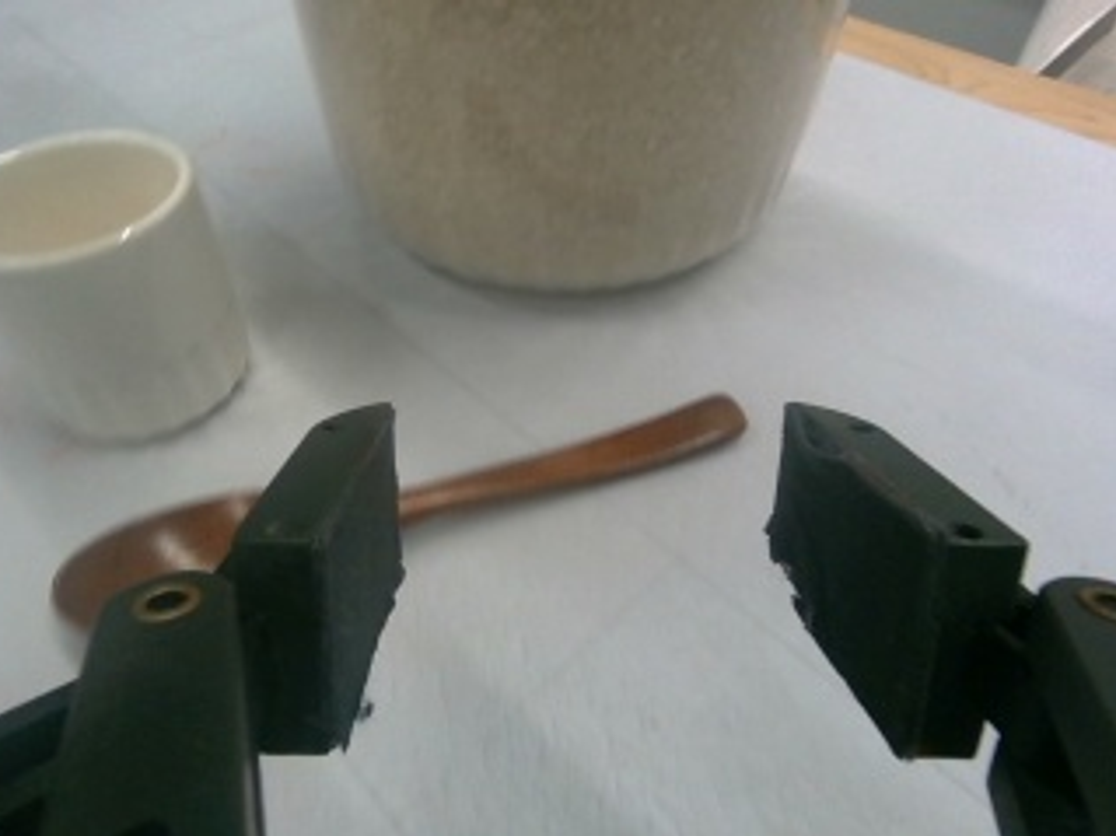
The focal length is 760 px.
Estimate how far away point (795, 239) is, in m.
0.29
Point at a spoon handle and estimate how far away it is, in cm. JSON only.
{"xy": [704, 424], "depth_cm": 22.3}
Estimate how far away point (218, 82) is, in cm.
38.7
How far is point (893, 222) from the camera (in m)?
0.29
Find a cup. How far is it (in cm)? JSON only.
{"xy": [131, 292], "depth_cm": 18.9}
